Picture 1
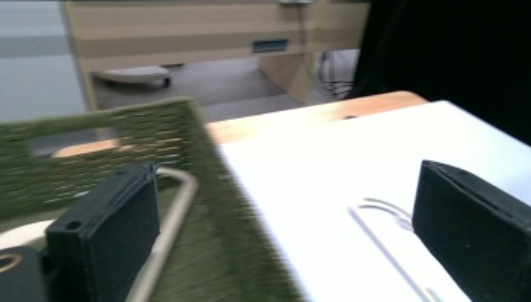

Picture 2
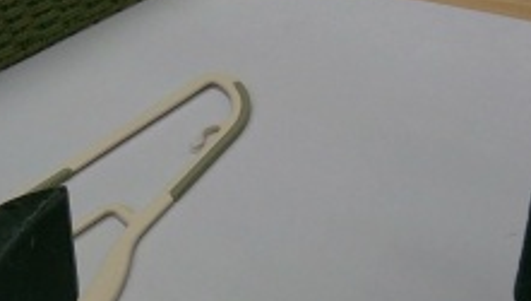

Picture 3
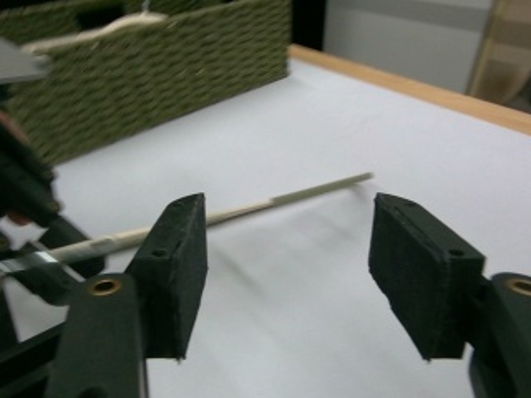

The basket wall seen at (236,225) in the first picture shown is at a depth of 28.0 centimeters.
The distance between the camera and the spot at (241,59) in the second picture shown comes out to 41.8 centimeters.
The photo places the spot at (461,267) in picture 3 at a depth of 7.0 centimeters.
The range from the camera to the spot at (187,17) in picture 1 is 139.2 centimeters.
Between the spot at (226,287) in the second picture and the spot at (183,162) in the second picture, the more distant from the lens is the spot at (183,162) in the second picture.
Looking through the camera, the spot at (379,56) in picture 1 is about 144.0 centimeters away.
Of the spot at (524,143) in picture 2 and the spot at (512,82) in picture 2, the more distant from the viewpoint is the spot at (512,82) in picture 2.
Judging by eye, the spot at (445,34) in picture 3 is 139.3 centimeters from the camera.
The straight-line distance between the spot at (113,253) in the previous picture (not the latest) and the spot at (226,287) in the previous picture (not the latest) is 6.5 centimeters.
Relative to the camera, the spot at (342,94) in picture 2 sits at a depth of 36.0 centimeters.
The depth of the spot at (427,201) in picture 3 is 32.0 centimeters.
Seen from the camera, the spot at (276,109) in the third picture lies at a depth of 45.9 centimeters.
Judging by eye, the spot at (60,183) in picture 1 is 34.7 centimeters from the camera.
